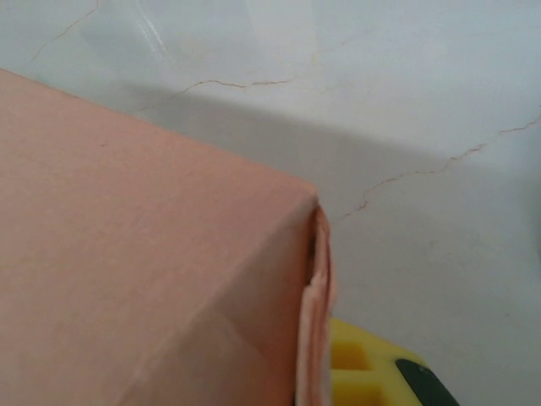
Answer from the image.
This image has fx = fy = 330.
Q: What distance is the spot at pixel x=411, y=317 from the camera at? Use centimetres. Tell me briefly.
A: It's roughly 14.1 centimeters from the lens.
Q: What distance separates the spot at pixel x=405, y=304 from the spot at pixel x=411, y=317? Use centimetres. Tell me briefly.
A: Straight line: 0.6 centimeters.
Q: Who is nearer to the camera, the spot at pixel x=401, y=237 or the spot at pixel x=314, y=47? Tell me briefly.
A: The spot at pixel x=401, y=237 is nearer.
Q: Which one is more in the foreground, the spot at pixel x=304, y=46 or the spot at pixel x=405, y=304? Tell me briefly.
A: The spot at pixel x=405, y=304 is closer.
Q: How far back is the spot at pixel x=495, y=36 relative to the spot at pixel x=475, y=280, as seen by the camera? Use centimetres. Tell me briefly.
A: About 5.7 centimeters further away.
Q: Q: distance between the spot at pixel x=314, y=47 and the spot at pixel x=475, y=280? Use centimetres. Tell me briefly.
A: I get 18.1 centimeters.
